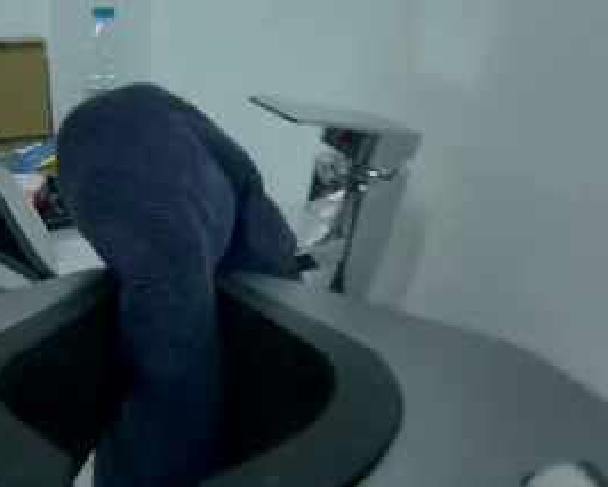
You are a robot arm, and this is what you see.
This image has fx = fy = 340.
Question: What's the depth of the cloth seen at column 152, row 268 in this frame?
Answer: Its depth is about 90 millimetres.

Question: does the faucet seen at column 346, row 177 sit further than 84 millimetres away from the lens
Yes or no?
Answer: Yes

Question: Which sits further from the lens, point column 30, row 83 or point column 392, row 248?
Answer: That would be point column 30, row 83.

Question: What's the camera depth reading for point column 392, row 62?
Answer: Around 233 millimetres.

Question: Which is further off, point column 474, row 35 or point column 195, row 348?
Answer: Point column 474, row 35 is more distant.

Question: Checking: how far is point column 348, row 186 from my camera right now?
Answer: Somewhere near 194 millimetres.

